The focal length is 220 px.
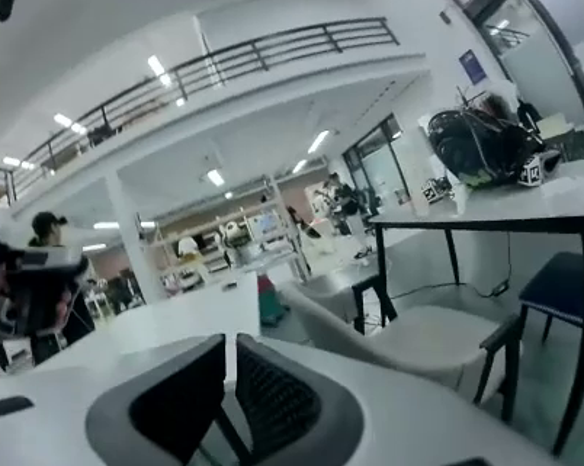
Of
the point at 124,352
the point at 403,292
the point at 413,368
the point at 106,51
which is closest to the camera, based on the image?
the point at 413,368

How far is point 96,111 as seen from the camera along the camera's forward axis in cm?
231.1

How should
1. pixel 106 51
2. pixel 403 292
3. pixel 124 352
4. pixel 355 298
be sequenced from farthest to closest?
1. pixel 106 51
2. pixel 403 292
3. pixel 355 298
4. pixel 124 352

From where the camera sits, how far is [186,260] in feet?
9.63

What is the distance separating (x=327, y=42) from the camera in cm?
299.5

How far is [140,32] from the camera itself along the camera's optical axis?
2320 millimetres

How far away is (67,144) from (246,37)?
3.60 metres

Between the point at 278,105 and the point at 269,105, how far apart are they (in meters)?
0.13

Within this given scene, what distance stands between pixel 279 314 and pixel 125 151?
9.430 feet

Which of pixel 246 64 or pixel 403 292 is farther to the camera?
pixel 246 64

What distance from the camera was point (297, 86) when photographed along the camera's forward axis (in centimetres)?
273.8

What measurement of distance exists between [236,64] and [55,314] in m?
3.77

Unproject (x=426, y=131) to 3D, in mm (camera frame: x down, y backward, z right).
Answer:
(-1693, -3529, 2383)

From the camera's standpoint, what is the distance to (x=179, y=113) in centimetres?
238.2

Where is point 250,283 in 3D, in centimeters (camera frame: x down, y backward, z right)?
(17.8, -74.4, -13.9)

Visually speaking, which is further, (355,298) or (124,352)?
(355,298)

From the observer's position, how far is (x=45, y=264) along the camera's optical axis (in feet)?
0.48

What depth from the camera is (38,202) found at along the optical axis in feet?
6.68

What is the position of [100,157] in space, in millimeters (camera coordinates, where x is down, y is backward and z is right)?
(-1085, -2207, -2576)

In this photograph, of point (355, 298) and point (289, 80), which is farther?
point (289, 80)

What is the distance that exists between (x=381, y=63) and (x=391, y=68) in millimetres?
182

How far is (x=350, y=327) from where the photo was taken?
0.35 meters

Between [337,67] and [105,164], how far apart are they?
3.60m
